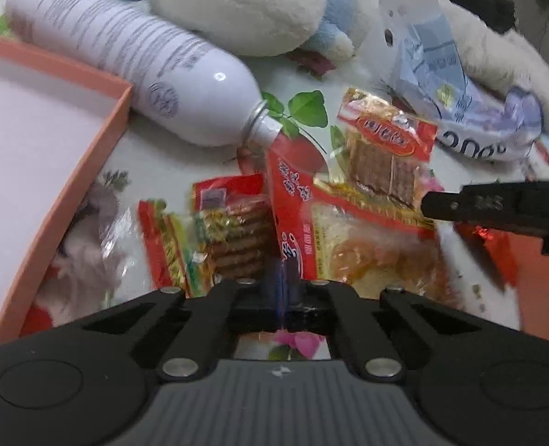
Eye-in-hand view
| sensor-to-spot at pixel x=76, y=40 distance (cm) | 16.6 |
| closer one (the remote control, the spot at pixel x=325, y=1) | not found |
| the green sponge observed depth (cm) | not visible |
| depth to the open salmon box (cm) | 13.5 |
